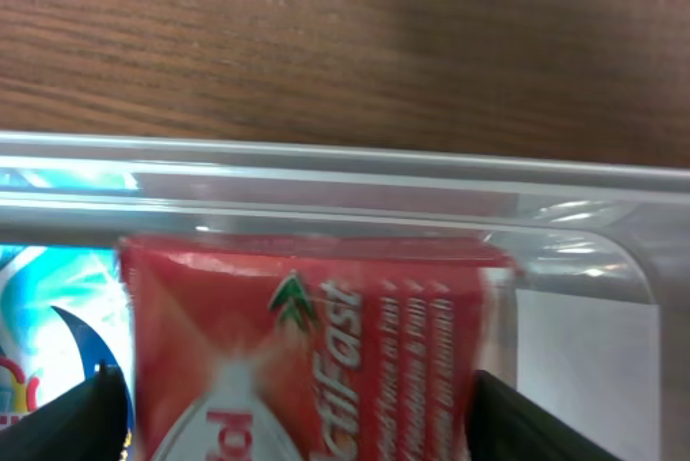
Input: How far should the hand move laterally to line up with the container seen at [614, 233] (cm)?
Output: 12.2 right
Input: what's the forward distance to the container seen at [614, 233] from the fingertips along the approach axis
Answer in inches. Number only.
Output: 3.3
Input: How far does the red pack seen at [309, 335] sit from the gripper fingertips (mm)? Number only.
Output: 22
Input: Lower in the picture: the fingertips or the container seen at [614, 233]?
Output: the fingertips
